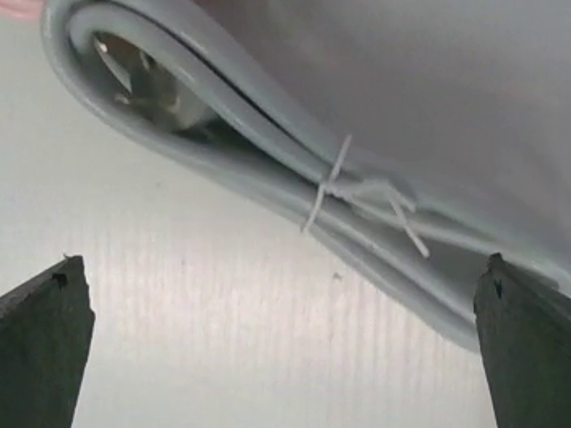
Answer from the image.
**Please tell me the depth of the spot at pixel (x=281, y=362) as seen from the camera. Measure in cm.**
Roughly 24.1 cm

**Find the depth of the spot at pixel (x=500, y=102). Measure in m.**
Roughly 0.202 m

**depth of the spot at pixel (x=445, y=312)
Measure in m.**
Roughly 0.211 m

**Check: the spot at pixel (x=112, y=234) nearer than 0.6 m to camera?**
Yes

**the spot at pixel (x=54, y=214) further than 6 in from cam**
Yes

